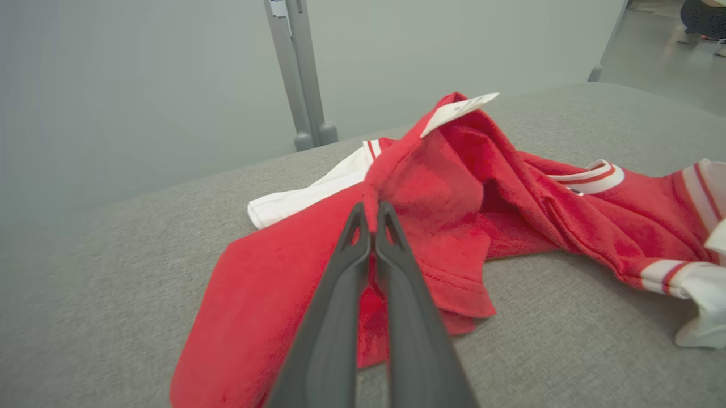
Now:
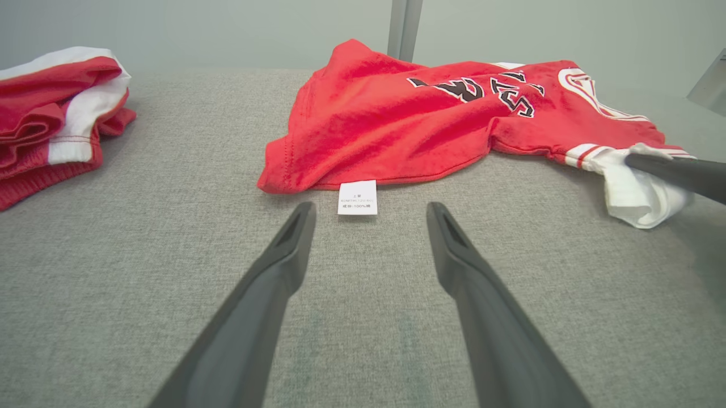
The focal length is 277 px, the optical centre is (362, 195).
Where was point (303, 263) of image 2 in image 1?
moved
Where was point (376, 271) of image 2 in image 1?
out of view
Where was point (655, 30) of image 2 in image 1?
[567, 21]
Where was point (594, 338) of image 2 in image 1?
out of view
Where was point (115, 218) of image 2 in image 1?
out of view
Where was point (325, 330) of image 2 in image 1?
out of view
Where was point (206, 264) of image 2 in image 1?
out of view
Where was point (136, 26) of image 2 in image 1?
out of view
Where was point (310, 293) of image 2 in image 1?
out of view
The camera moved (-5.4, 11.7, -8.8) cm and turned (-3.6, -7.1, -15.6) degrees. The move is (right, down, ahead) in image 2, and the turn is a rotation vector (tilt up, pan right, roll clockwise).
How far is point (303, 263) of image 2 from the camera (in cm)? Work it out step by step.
Same point in image 1: it moved, so can't triangulate
Depth by eye ≈ 8.6 cm
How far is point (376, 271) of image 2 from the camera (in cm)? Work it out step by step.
Same point in image 1: out of view, so can't triangulate
Depth by eye ≈ 16.2 cm
